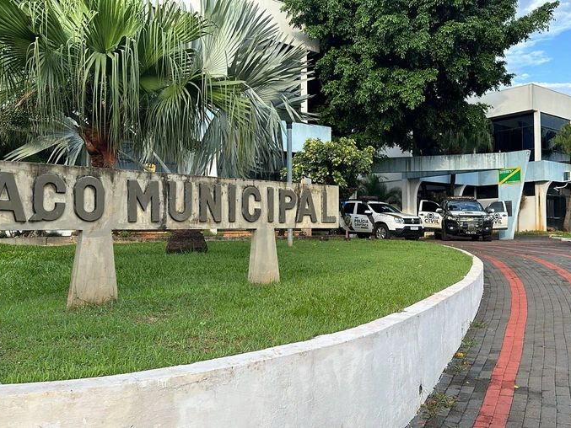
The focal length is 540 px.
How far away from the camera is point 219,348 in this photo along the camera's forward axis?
334cm

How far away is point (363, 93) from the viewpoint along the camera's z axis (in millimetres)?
19889

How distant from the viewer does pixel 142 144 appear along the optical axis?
7.59 meters

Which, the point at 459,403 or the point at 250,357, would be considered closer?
the point at 250,357

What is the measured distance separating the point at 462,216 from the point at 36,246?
14.6 m

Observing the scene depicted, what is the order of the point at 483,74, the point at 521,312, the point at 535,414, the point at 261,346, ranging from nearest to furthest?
the point at 261,346 < the point at 535,414 < the point at 521,312 < the point at 483,74

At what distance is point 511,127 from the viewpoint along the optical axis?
3058cm

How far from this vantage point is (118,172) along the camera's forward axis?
15.2 feet

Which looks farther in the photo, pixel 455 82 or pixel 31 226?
pixel 455 82

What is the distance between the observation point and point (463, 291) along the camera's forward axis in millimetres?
5902

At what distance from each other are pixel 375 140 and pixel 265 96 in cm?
1277

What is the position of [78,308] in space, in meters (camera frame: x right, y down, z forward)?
(-1.71, 0.79, 4.49)

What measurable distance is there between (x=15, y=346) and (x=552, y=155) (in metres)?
32.3

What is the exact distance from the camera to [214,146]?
8.82 metres

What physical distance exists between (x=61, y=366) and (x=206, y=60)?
6530mm

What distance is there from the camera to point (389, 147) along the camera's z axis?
24.7 metres

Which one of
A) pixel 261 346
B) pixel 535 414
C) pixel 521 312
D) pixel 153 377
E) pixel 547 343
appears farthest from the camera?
pixel 521 312

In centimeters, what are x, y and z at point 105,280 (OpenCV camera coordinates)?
(-155, 58, 468)

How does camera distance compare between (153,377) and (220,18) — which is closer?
(153,377)

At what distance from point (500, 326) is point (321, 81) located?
17447 mm

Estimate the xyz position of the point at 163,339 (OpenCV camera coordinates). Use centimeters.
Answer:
(-80, 82, 353)

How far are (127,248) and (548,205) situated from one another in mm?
26054

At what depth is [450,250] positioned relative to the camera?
11976mm
